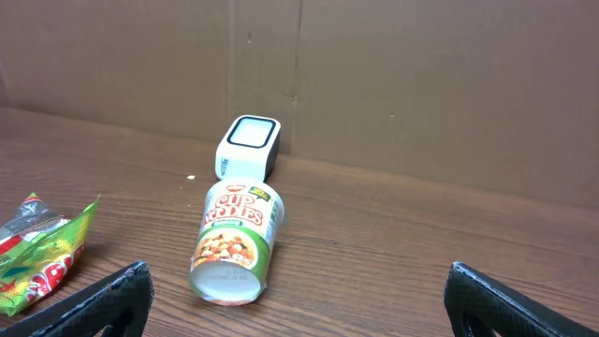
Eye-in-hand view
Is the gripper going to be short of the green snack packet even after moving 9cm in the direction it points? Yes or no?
yes
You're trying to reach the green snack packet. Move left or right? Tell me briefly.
It's left for the green snack packet.
